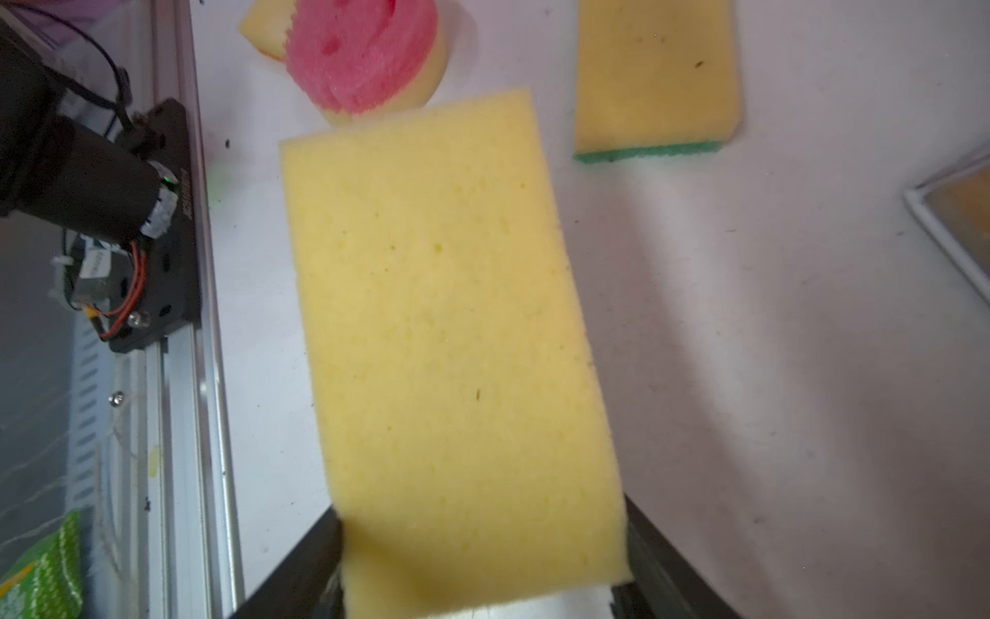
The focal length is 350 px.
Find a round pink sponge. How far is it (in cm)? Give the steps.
Position in the image: (359, 46)
Opposite edges: (285, 57), (427, 57)
Span in the image = 427 − 285 = 142 px
Real span ≈ 9.2 cm
Distance = focal length × real span / span in the image = 350 × 9.2 / 142 = 22.7 cm
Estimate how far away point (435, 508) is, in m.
0.082
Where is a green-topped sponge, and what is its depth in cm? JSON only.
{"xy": [658, 74], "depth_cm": 16.6}
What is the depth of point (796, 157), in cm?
15.9
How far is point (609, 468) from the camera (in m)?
0.082
